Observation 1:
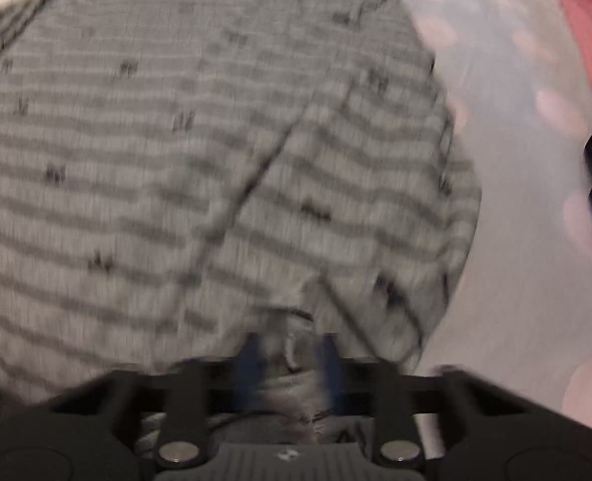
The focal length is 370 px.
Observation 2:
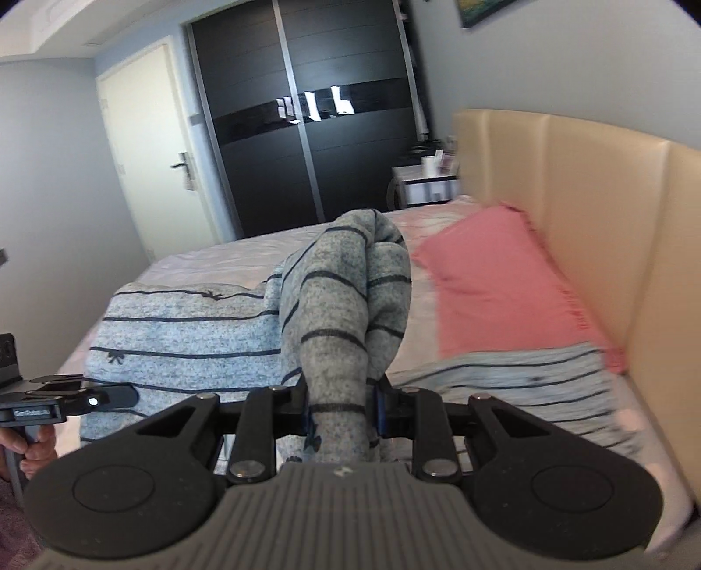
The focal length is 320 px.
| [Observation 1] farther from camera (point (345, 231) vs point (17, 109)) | point (17, 109) |
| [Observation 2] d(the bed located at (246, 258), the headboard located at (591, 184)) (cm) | 147 |
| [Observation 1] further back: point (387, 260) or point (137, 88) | point (137, 88) |
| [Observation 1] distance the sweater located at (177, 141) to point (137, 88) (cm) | 8 |
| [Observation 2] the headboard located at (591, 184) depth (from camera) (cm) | 59 |
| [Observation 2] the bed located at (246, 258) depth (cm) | 158 |
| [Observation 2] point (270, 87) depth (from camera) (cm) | 216 |
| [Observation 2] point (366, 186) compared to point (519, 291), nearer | point (519, 291) |
